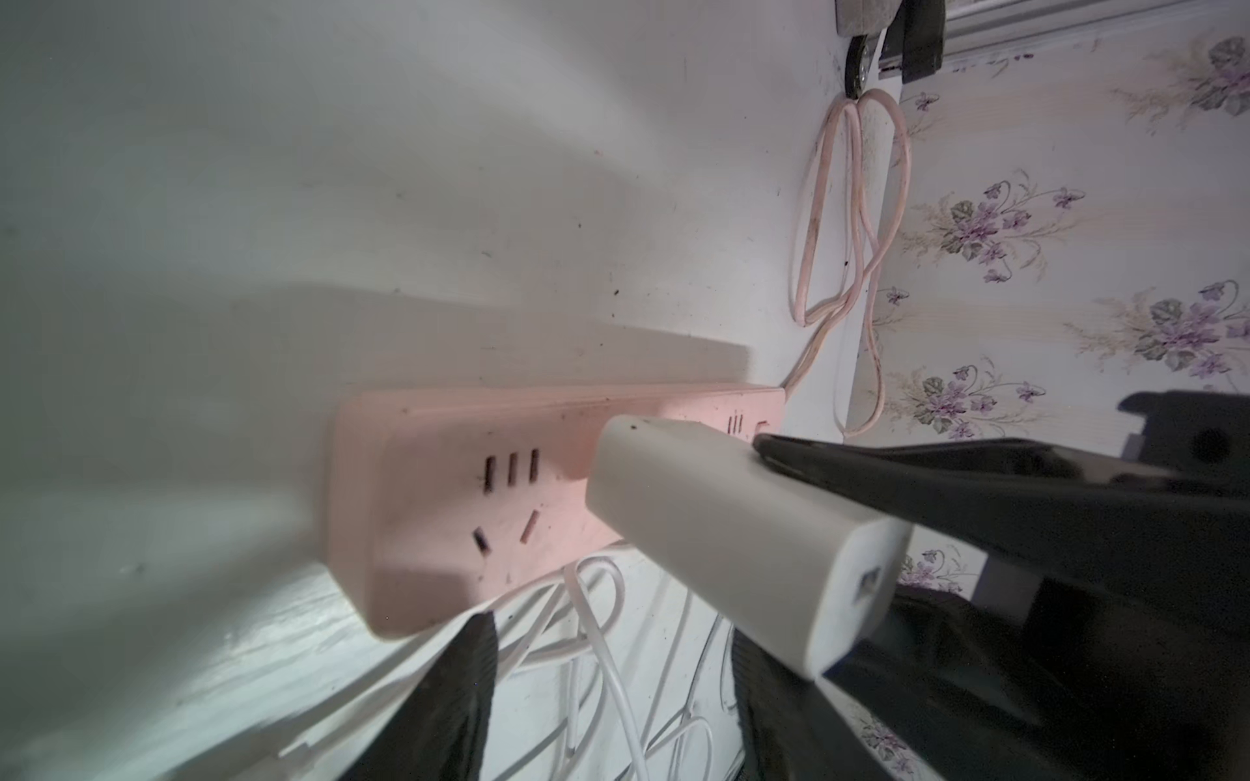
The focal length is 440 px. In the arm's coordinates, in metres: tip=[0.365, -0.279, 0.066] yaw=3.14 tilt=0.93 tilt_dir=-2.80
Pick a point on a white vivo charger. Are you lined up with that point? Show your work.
White vivo charger: pixel (791, 557)
Where the gripper would land if lowered straight down: (532, 582)
Gap right in the image ≈ 0.004 m
Gap up in the image ≈ 0.028 m
Image right, in the arm's axes = (cos(yaw), sin(yaw)) = (cos(3.14), sin(3.14)) = (-1.000, 0.002)
Image up, in the arm's axes = (-sin(yaw), cos(yaw)) = (-0.002, -1.000)
Move = gap right * image right + gap up * image up = 0.004 * (-1.000, 0.002) + 0.028 * (-0.002, -1.000) = (-0.004, -0.028) m
Goal = tip + move = (0.365, -0.279) + (-0.004, -0.028) = (0.361, -0.307) m
Distance to move = sqrt((-0.004)^2 + (-0.028)^2) = 0.028 m
Lined up (within 0.02 m)? 0.028 >= 0.02, so no
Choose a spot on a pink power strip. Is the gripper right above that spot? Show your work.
Pink power strip: pixel (458, 467)
Where the gripper would land if lowered straight down: (532, 582)
Gap right in the image ≈ -0.019 m
Gap up in the image ≈ 0.036 m
Image right, in the arm's axes = (cos(yaw), sin(yaw)) = (cos(3.14), sin(3.14)) = (-1.000, 0.002)
Image up, in the arm's axes = (-sin(yaw), cos(yaw)) = (-0.002, -1.000)
Move = gap right * image right + gap up * image up = -0.019 * (-1.000, 0.002) + 0.036 * (-0.002, -1.000) = (0.019, -0.036) m
Goal = tip + move = (0.365, -0.279) + (0.019, -0.036) = (0.384, -0.315) m
Distance to move = sqrt(0.019^2 + (-0.036)^2) = 0.041 m
Lined up (within 0.02 m)? 0.041 >= 0.02, so no
